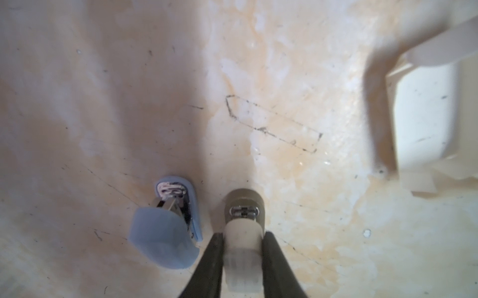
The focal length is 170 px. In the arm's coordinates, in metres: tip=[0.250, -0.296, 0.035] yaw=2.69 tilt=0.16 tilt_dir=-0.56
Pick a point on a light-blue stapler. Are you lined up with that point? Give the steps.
Light-blue stapler: at (160, 232)
Spot straight below the gripper: (241, 244)
Gap right in the image ≈ -0.042 m
Gap up in the image ≈ 0.009 m
Image right, in the arm's axes = (cos(yaw), sin(yaw)) = (cos(2.69), sin(2.69)) = (-0.900, 0.436)
Image up, in the arm's axes = (-sin(yaw), cos(yaw)) = (-0.436, -0.900)
Move = gap right × image right + gap up × image up = -0.042 × (-0.900, 0.436) + 0.009 × (-0.436, -0.900) = (0.034, -0.026) m
New position = tip + move = (0.250, -0.296) + (0.034, -0.026) = (0.284, -0.322) m
Distance to move = √(0.034² + (-0.026)²) = 0.043 m
Lined up (within 0.02 m)? 0.043 ≥ 0.02, so no
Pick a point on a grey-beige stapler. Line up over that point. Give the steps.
Grey-beige stapler: at (243, 206)
Spot straight below the gripper: (241, 244)
Gap right in the image ≈ -0.002 m
Gap up in the image ≈ 0.007 m
Image right, in the arm's axes = (cos(yaw), sin(yaw)) = (cos(2.69), sin(2.69)) = (-0.900, 0.436)
Image up, in the arm's axes = (-sin(yaw), cos(yaw)) = (-0.436, -0.900)
Move = gap right × image right + gap up × image up = -0.002 × (-0.900, 0.436) + 0.007 × (-0.436, -0.900) = (-0.001, -0.007) m
New position = tip + move = (0.250, -0.296) + (-0.001, -0.007) = (0.249, -0.303) m
Distance to move = √((-0.001)² + (-0.007)²) = 0.007 m
Already lined up (within 0.02 m)? 0.007 < 0.02, so yes
